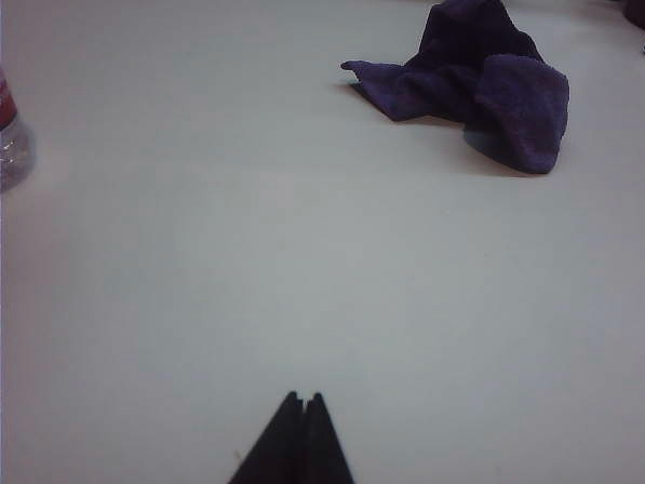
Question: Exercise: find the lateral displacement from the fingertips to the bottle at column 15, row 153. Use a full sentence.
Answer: Relative to the jaws, the side-to-side position of the bottle at column 15, row 153 is 7.4in left.

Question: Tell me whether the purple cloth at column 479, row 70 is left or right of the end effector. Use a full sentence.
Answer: With respect to the fingers, the purple cloth is located on the right.

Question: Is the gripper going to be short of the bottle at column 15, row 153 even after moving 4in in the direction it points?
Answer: yep

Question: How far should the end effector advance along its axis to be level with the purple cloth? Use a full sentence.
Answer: In the pointing direction, the distance still to close between the jaws and the purple cloth is 13.5in.

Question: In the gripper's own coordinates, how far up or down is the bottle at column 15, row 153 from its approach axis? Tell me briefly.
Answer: The gripper should go 1.3in down.

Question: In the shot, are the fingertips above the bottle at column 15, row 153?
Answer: Nope.

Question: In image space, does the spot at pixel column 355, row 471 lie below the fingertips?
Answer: Yep.

